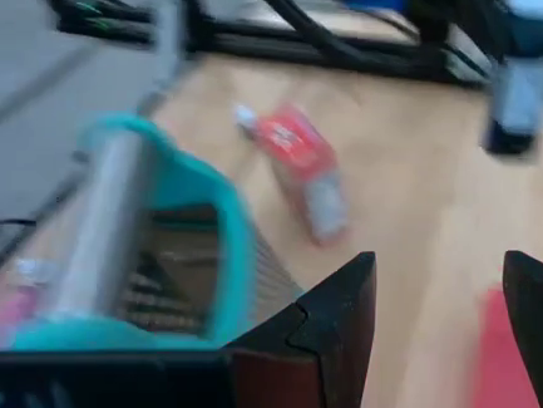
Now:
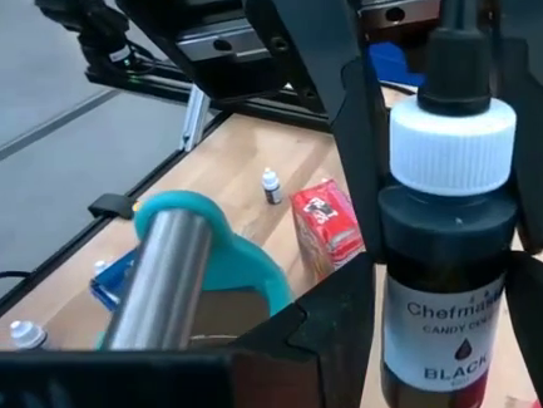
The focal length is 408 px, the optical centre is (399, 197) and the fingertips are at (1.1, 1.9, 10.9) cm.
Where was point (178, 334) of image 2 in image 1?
[131, 252]
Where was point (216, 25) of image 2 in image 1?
out of view
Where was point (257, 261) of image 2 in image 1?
[205, 176]
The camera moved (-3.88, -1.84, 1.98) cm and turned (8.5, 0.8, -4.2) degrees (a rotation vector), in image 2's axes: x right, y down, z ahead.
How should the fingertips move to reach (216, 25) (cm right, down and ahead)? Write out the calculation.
In image 1: out of view, so can't triangulate
Estimated depth ≈ 12.8 cm
Right of the camera = (x − centre x) × depth ÷ focal length = (216 − 399) × 12.8 ÷ 408 = -5.7 cm
Down from the camera = (y − centre y) × depth ÷ focal length = (25 − 197) × 12.8 ÷ 408 = -5.4 cm
From the fingertips = (right, down, depth) − fingertips = (-5.7, -5.4, 12.8) − (1.1, 1.9, 10.9) = (-6.8, -7.3, 1.9) cm
Is that point where the fingertips would close? no
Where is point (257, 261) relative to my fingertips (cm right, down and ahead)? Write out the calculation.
In image 1: (205, 176)
Lens distortion: small
With the camera's turn undone = (205, 176) rotated by (-8.5, -0.8, 4.2) degrees = (198, 222)
Disparity in x = 198 − 257 = -59 px
Pixels from centre = 198 − 399 = -201 px
Depth = (focal length × move right − pixels from centre × move ahead) ÷ disparity = (408 × (-3.88) − (-201) × 1.98) ÷ (-59) = (-1583.04 − (-397.98)) ÷ (-59) = -1185.06 ÷ (-59) = 20.1 cm
Right of the camera = (x − centre x) × depth ÷ focal length = (257 − 399) × 20.1 ÷ 408 = -7.0 cm
Down from the camera = (y − centre y) × depth ÷ focal length = (261 − 197) × 20.1 ÷ 408 = 3.2 cm
From the fingertips = (right, down, depth) − fingertips = (-7.0, 3.2, 20.1) − (1.1, 1.9, 10.9) = (-8.1, 1.3, 9.2) cm
Is that point where the fingertips would close? no
